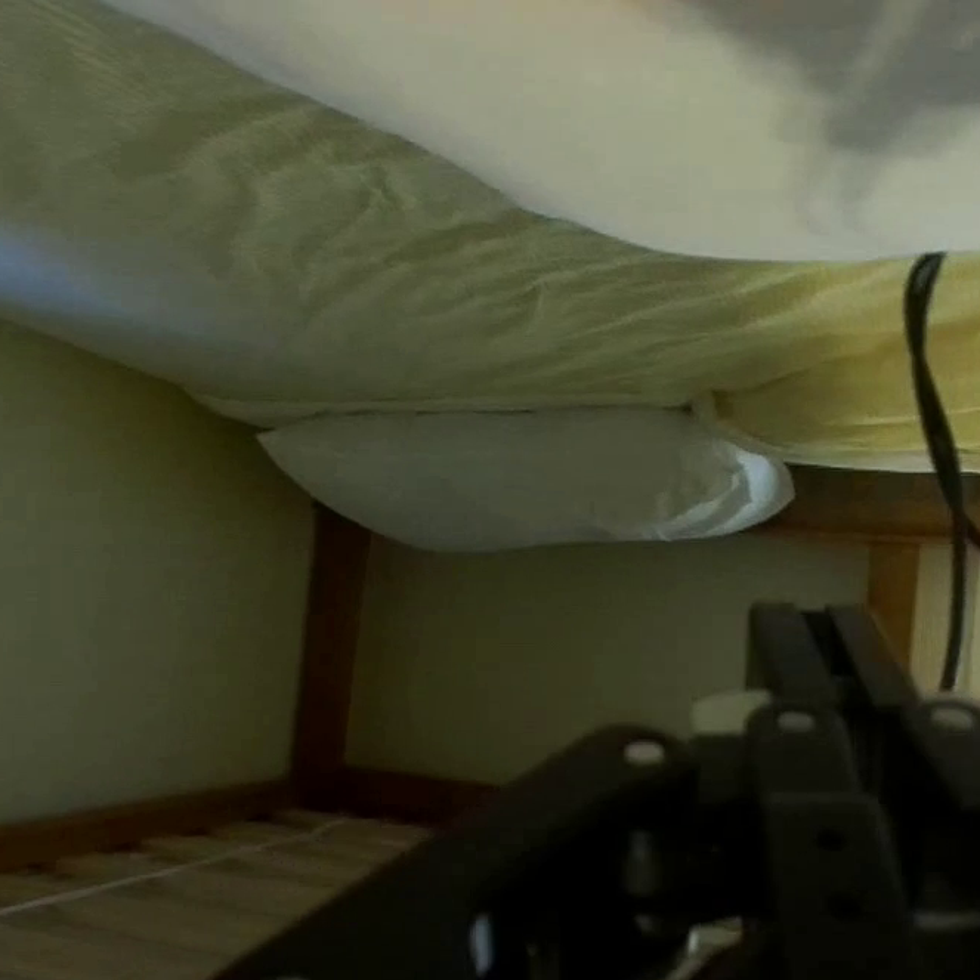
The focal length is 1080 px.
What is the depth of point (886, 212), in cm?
25.8
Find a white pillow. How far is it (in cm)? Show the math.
Position in the image: (463, 482)
Edge pixels: (301, 485), (786, 474)
Size in the image = sqrt((786 - 301)^2 + (485 - 474)^2) = 485 px
Physical size ≈ 64.1 cm
Distance from the camera = focal length * physical size / size in the image = 1080 * 64.1 / 485 = 142.7 cm
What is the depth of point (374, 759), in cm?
174.1
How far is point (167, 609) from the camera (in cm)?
144.9
